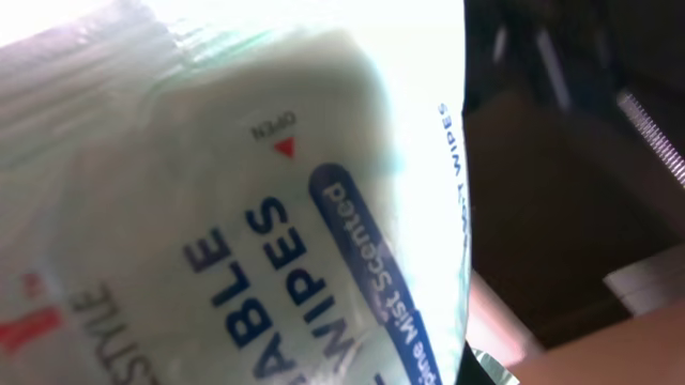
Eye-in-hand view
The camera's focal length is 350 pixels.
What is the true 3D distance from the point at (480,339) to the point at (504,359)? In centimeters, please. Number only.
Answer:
12.0
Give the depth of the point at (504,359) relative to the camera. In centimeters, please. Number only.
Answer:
77.4
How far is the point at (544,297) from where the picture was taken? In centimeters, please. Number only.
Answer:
73.6
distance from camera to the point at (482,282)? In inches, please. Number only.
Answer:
25.5
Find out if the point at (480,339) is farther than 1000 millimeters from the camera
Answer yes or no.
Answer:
No
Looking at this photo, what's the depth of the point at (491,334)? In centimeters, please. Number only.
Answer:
70.3
